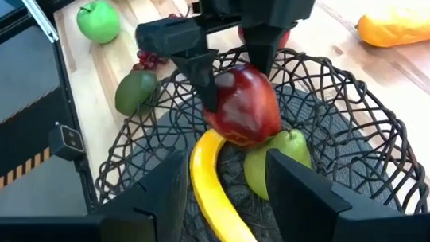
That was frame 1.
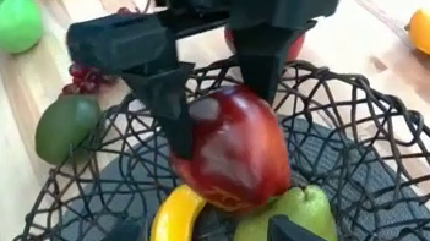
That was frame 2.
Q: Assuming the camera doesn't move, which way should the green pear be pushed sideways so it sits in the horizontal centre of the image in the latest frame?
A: Left.
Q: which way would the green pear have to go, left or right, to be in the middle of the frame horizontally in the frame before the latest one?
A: Left.
